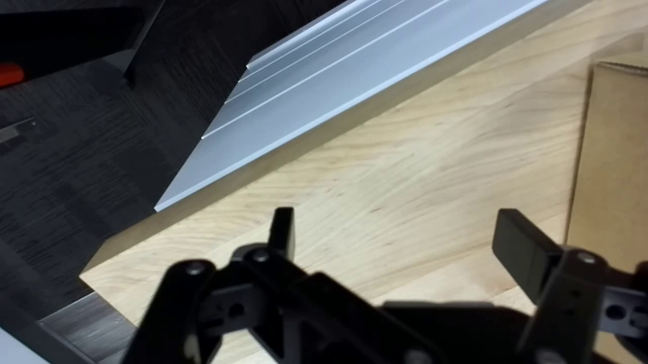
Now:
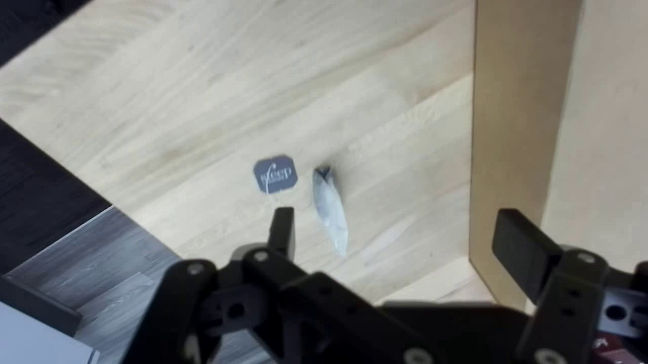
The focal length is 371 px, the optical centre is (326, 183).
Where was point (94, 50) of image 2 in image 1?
[198, 248]
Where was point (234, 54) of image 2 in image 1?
[324, 253]
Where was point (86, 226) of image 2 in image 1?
hidden
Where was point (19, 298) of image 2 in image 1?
[48, 345]
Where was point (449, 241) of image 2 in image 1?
out of view
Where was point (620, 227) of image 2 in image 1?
out of view
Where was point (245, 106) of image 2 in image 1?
hidden
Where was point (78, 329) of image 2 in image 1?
out of view
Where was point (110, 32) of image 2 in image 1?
[215, 234]
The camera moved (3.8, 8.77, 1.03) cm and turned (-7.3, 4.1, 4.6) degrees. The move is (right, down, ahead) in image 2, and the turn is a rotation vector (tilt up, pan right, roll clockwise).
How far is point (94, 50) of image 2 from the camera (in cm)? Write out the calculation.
Match in image 1: (198, 248)
Lens distortion: small
With the camera's turn undone = (198, 248) rotated by (7.3, -4.1, -4.6) degrees = (174, 212)
Shift in y = 212 - 50 = 162 px
Pixels from centre = 212 - 183 = 29 px
Depth = (focal length * move down - pixels from centre * move ahead) / shift = (371 * 8.77 - 29 * 1.03) / 162 = (3253.67 - 29.87) / 162 = 3223.8 / 162 = 19.9 cm
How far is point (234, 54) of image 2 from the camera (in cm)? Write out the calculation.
Match in image 1: (324, 253)
Lens distortion: small
With the camera's turn undone = (324, 253) rotated by (7.3, -4.1, -4.6) degrees = (301, 206)
Shift in y = 206 - 54 = 152 px
Pixels from centre = 206 - 183 = 23 px
Depth = (focal length * move down - pixels from centre * move ahead) / shift = (371 * 8.77 - 23 * 1.03) / 152 = (3253.67 - 23.69) / 152 = 3229.98 / 152 = 21.2 cm
